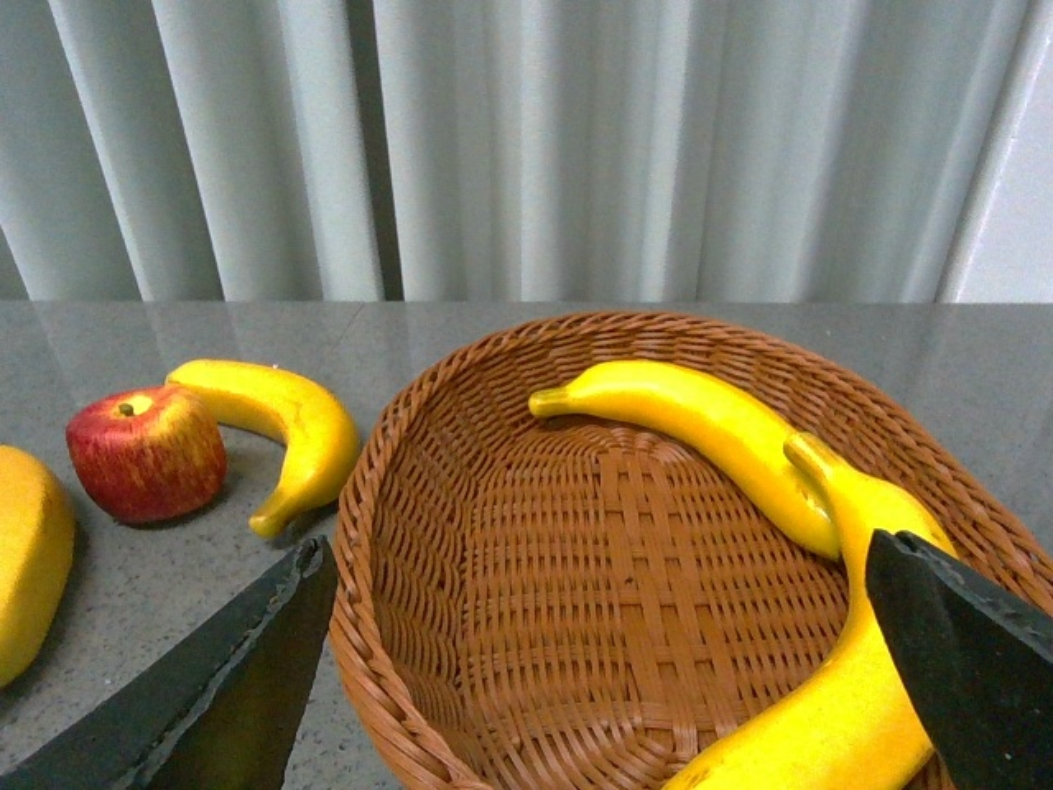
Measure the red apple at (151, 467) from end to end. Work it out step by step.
Actual span ≈ 6.8 cm
Endpoints: (129, 393), (167, 517)
Span in the image = √((167 − 129)² + (517 − 393)²) = 130 px
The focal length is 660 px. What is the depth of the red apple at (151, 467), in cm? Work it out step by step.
Distance from the camera = focal length × actual span ÷ span in the image = 660 × 6.8 ÷ 130 = 34.5 cm
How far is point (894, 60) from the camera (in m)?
0.546
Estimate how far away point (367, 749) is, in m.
0.236
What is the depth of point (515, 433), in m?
0.390
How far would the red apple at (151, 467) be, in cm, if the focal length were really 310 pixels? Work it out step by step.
Distance from the camera = focal length × actual span ÷ span in the image = 310 × 6.8 ÷ 130 = 16.2 cm
